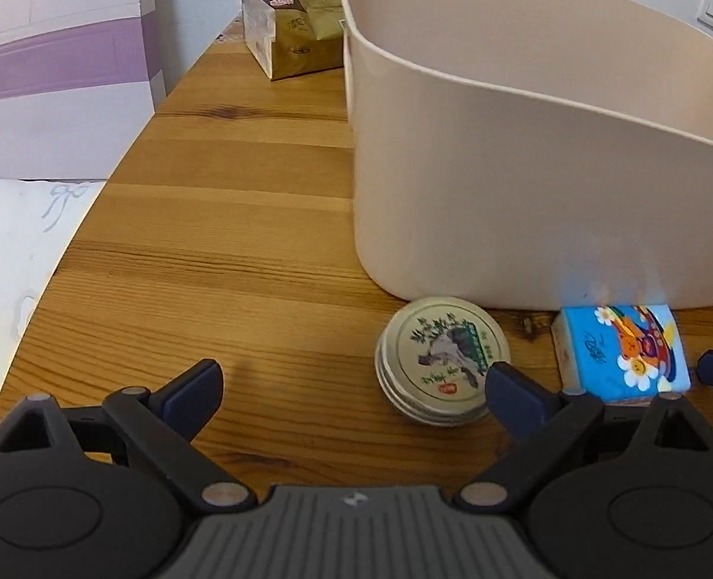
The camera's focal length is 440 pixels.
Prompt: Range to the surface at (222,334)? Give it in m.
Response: Somewhere near 0.19 m.

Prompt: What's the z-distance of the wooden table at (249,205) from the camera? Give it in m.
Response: I'd say 0.24 m.

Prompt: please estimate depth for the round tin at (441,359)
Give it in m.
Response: The camera is 0.17 m from the round tin at (441,359).

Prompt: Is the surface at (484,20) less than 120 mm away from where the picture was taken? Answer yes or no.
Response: No.

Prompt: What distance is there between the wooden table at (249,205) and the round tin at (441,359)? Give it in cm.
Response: They're about 14 cm apart.

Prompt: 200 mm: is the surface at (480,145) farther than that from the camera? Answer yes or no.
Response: No.

